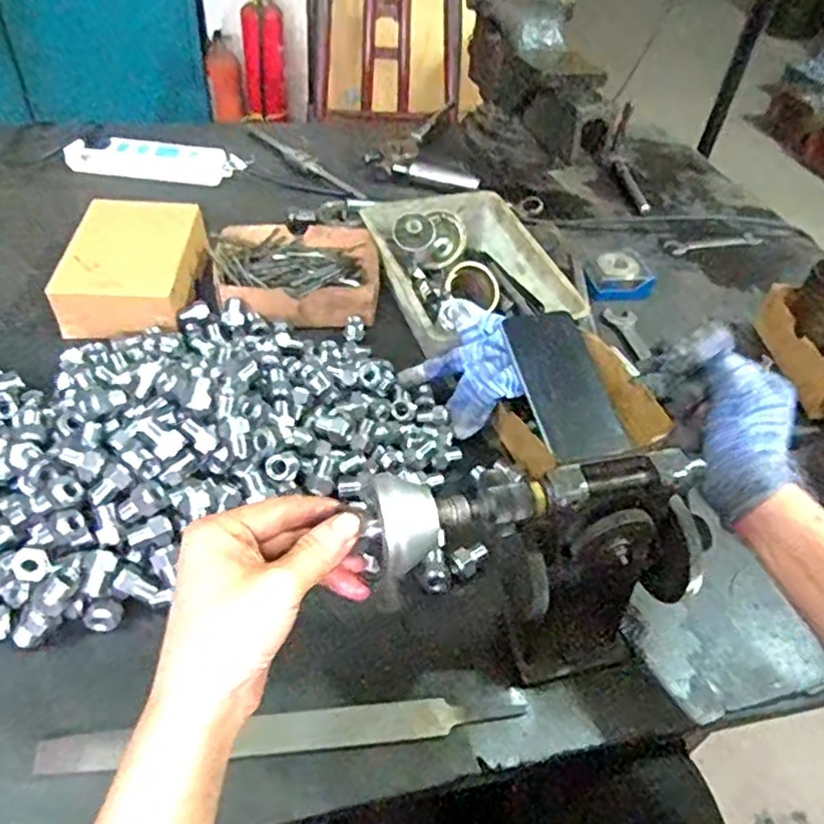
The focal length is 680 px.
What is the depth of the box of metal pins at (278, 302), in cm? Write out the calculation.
Edge pixels: (213, 274), (380, 278)
True size ≈ 18.3 cm
Apparent size = sqrt((380 - 213)^2 + (278 - 274)^2) = 167 px
Distance = focal length * true size / apparent size = 680 * 18.3 / 167 = 74.5 cm
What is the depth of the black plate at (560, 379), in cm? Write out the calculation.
Edge pixels: (530, 315), (596, 458)
True size ≈ 14.5 cm
Apparent size = sqrt((596 - 530)^2 + (458 - 315)^2) = 157 px
Distance = focal length * true size / apparent size = 680 * 14.5 / 157 = 62.8 cm
